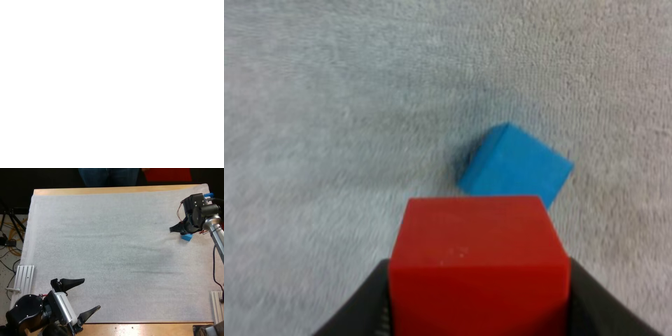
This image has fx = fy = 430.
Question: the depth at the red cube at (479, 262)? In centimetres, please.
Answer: 9.1 cm

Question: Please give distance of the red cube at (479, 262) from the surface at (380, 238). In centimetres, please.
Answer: 15.3 cm

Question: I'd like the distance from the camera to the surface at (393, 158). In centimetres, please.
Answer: 23.3 cm

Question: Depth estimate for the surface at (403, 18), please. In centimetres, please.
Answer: 22.9 cm

